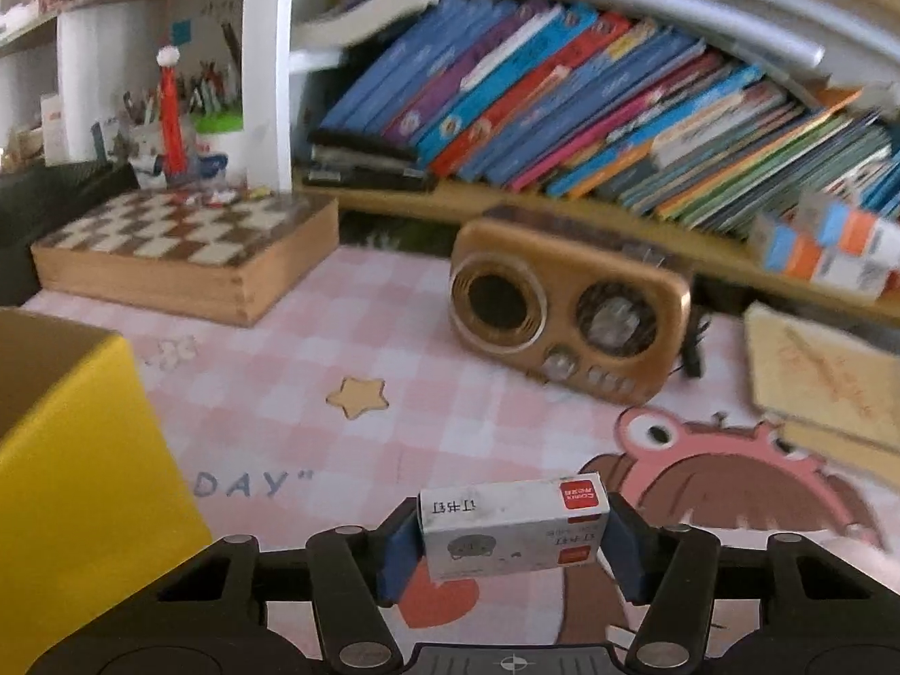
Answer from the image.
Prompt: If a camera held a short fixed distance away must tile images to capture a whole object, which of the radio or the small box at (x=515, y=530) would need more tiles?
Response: the radio

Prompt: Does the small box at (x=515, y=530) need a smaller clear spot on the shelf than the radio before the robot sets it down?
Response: yes

